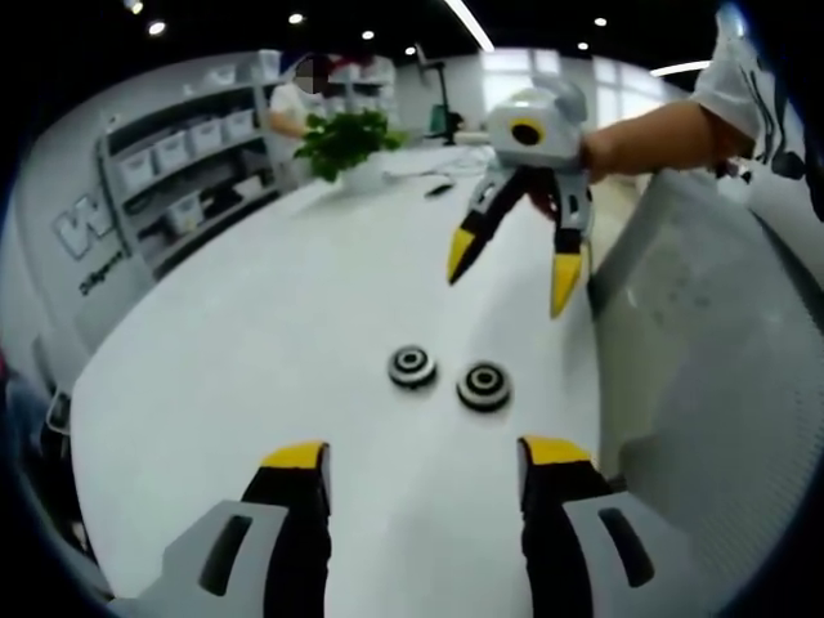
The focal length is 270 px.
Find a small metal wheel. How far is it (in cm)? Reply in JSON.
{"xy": [413, 370], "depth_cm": 22.5}
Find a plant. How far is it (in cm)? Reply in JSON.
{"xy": [341, 142], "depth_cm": 65.2}
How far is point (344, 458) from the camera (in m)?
0.187
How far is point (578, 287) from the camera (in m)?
0.305
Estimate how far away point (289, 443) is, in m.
0.199
